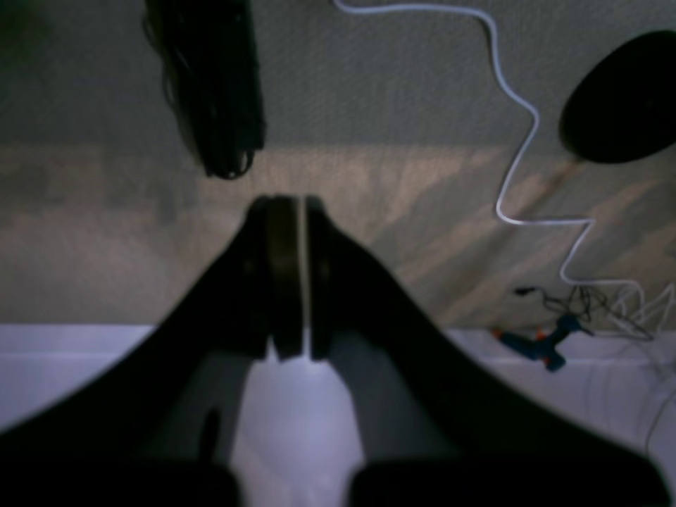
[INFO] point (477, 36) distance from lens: 556mm
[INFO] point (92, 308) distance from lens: 942mm
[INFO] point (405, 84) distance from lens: 595mm
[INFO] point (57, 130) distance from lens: 585mm
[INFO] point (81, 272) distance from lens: 837mm
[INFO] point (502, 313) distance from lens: 1100mm
